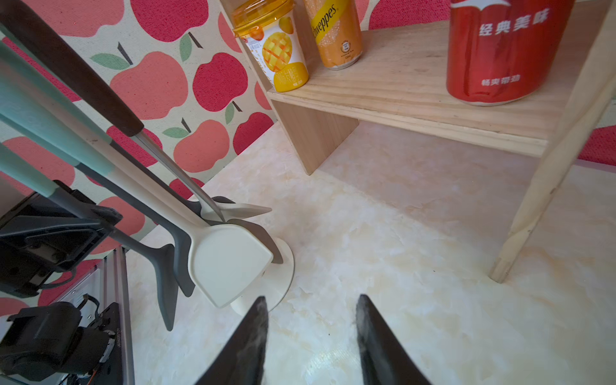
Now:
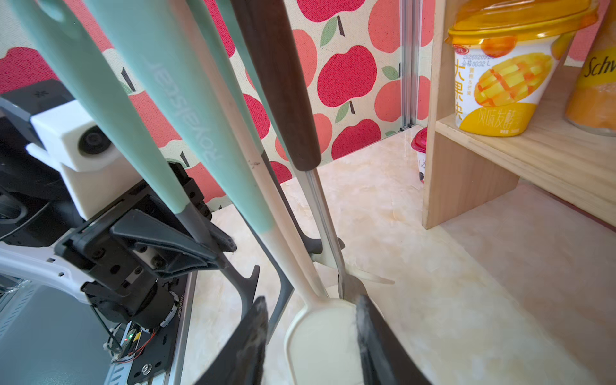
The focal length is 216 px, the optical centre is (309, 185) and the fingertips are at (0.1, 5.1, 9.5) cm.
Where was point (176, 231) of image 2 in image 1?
[61, 218]
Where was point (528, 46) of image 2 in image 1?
[269, 29]
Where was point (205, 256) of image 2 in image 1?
[91, 225]
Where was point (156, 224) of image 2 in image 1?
[41, 218]
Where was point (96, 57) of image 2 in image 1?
out of view
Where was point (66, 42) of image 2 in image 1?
out of view
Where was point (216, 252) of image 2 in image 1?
[100, 220]
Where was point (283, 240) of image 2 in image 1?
[133, 181]
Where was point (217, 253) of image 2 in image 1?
[101, 220]
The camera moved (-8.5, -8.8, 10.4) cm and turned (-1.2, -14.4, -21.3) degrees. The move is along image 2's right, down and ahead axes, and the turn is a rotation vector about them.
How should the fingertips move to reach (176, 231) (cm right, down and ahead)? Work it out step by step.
Same point in image 1: (61, 218)
Lens distortion: small
Corrected for the turn = (61, 218) rotated by (1.2, 14.4, 21.3) degrees = (164, 142)
Shift in y = 142 − 231 = -89 px
Pixels from centre = 142 − 185 = -43 px
Depth = (focal length × move down − pixels from centre × move ahead) ÷ shift = (216 × (-8.8) − (-43) × 10.4) ÷ (-89) = (-1900.8 − (-447.2)) ÷ (-89) = -1453.6 ÷ (-89) = 16.3 cm
Right of the camera ≈ -10.1 cm
Down from the camera ≈ 3.3 cm
Offset = (right, down, depth) − fingertips = (-10.1, 3.3, 16.3) − (0.1, 5.1, 9.5) = (-10.2, -1.8, 6.8) cm
Between the fingers? no
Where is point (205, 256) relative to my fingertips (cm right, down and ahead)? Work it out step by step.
Same point in image 1: (91, 225)
Lens distortion: small
Corrected for the turn = (91, 225) rotated by (1.2, 14.4, 21.3) degrees = (180, 155)
Shift in y = 155 − 256 = -101 px
Pixels from centre = 155 − 185 = -30 px
Depth = (focal length × move down − pixels from centre × move ahead) ÷ shift = (216 × (-8.8) − (-30) × 10.4) ÷ (-101) = (-1900.8 − (-312)) ÷ (-101) = -1588.8 ÷ (-101) = 15.7 cm
Right of the camera ≈ -7.6 cm
Down from the camera ≈ 4.8 cm
Offset = (right, down, depth) − fingertips = (-7.6, 4.8, 15.7) − (0.1, 5.1, 9.5) = (-7.7, -0.3, 6.2) cm
Between the fingers? no
